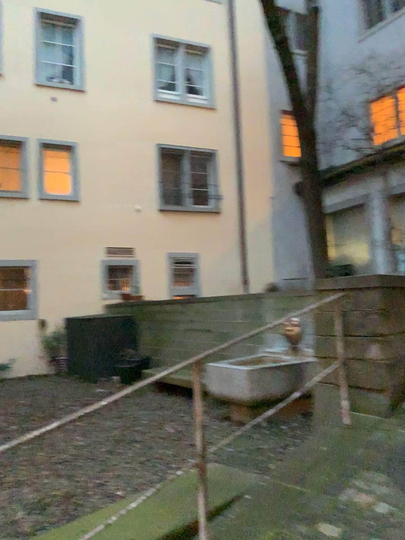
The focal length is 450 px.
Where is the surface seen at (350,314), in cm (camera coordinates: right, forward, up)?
(100, 301, -34)

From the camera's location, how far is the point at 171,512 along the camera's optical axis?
7.72 feet

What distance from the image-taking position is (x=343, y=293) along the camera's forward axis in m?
3.04

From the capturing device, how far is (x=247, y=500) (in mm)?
2188

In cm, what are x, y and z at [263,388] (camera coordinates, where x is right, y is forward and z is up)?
(63, 455, -126)

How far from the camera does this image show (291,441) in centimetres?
384

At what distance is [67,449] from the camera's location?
4.23 m

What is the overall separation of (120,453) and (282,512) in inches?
95.0

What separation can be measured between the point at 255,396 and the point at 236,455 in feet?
3.61

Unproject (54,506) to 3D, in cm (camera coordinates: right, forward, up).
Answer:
(-103, 315, -170)

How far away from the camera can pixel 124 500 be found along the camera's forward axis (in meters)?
2.69

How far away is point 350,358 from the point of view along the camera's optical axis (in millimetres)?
2973

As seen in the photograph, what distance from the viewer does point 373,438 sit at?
2.49m

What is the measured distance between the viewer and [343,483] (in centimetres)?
212
